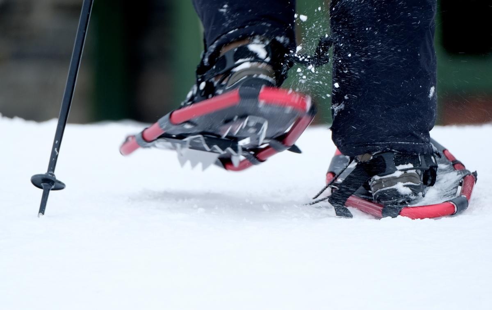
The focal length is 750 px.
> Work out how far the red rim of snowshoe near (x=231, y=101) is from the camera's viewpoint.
~1.58m
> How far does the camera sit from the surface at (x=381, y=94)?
~1.68m
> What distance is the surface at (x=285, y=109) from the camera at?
~1.58m
